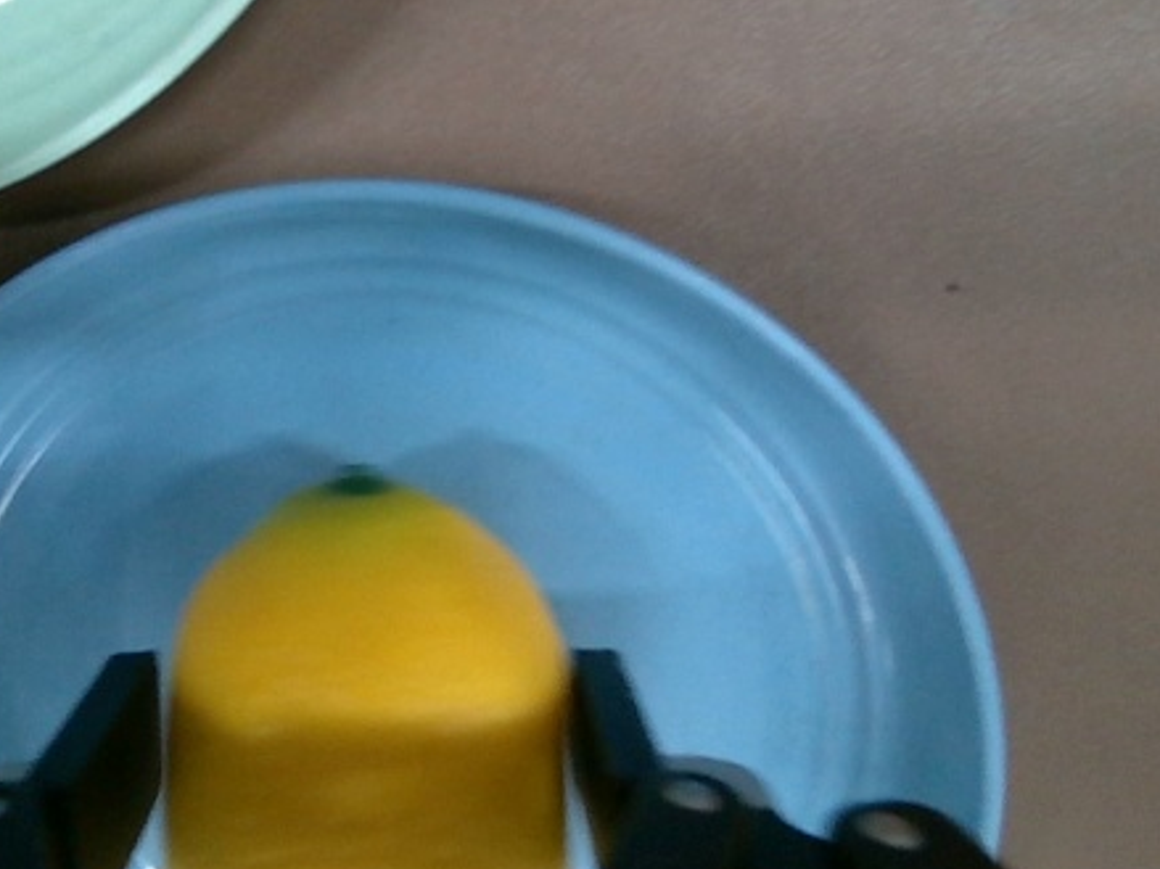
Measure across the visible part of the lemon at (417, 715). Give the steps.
Actual size: about 5.4 cm
Edge pixels: (170, 715), (569, 715)
Size in pixels = 569 - 170 = 399 px
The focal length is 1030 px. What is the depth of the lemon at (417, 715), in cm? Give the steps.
Distance = focal length * actual size / size in pixels = 1030 * 5.4 / 399 = 13.9 cm
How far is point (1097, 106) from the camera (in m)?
0.158
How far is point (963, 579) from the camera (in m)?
0.156
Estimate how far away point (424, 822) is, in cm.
12.5
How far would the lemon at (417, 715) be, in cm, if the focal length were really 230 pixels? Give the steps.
Distance = focal length * actual size / size in pixels = 230 * 5.4 / 399 = 3.1 cm
